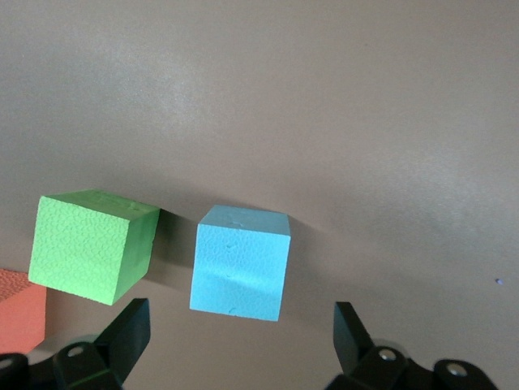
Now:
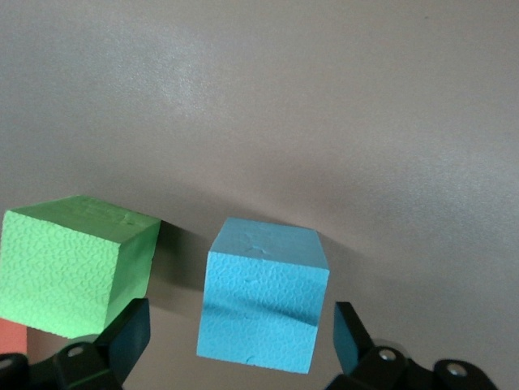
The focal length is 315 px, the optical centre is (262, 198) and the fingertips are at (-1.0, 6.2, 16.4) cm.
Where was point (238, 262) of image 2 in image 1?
[221, 231]
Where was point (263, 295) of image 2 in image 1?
[240, 257]
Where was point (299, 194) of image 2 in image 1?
[272, 184]
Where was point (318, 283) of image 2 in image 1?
[282, 246]
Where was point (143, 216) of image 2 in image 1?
[145, 205]
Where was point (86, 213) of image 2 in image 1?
[100, 201]
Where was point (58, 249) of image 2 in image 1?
[81, 225]
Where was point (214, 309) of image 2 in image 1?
[202, 269]
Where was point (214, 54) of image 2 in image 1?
[202, 73]
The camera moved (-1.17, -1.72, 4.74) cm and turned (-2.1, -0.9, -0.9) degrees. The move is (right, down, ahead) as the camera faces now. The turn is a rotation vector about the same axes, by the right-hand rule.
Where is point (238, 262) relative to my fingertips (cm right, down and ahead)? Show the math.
In image 1: (221, 231)
Lens distortion: small
With the camera's turn undone = (221, 231) rotated by (2.1, 0.9, 0.9) degrees = (226, 219)
Parallax in y = 219 − 262 = -43 px
Pixels from centre = 219 − 198 = 21 px
Depth = (focal length × move down − pixels from centre × move ahead) ÷ parallax = (315 × (-1.72) − 21 × 4.74) ÷ (-43) = (-541.8 − 99.54) ÷ (-43) = -641.34 ÷ (-43) = 14.9 cm
Right of the camera = (x − centre x) × depth ÷ focal length = (238 − 262) × 14.9 ÷ 315 = -1.1 cm
Down from the camera = (y − centre y) × depth ÷ focal length = (262 − 198) × 14.9 ÷ 315 = 3.0 cm
From the fingertips = (right, down, depth) − fingertips = (-1.1, 3.0, 14.9) − (-1.0, 6.2, 16.4) = (-0.1, -3.2, -1.5) cm
Is that point where the fingertips would close? no
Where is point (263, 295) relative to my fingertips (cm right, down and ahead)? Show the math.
In image 1: (240, 257)
Lens distortion: small
With the camera's turn undone = (240, 257) rotated by (2.1, 0.9, 0.9) degrees = (244, 245)
Parallax in y = 245 − 295 = -50 px
Pixels from centre = 245 − 198 = 47 px
Depth = (focal length × move down − pixels from centre × move ahead) ÷ parallax = (315 × (-1.72) − 47 × 4.74) ÷ (-50) = (-541.8 − 222.78) ÷ (-50) = -764.58 ÷ (-50) = 15.3 cm
Right of the camera = (x − centre x) × depth ÷ focal length = (263 − 262) × 15.3 ÷ 315 = 0.0 cm
Down from the camera = (y − centre y) × depth ÷ focal length = (295 − 198) × 15.3 ÷ 315 = 4.7 cm
From the fingertips = (right, down, depth) − fingertips = (0.0, 4.7, 15.3) − (-1.0, 6.2, 16.4) = (1.0, -1.5, -1.1) cm
Is that point where the fingertips would close? maybe
